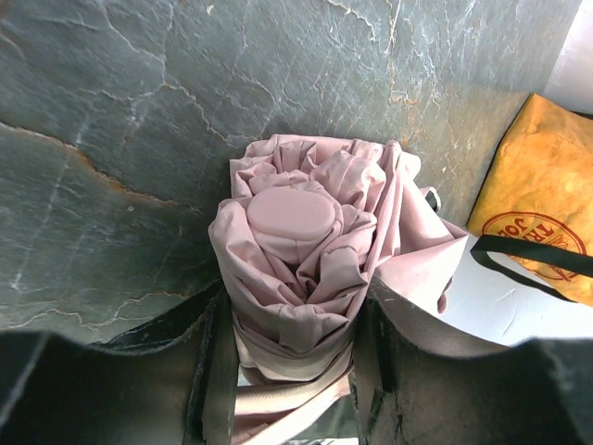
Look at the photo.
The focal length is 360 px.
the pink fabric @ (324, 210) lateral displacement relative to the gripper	Right by 0.8 cm
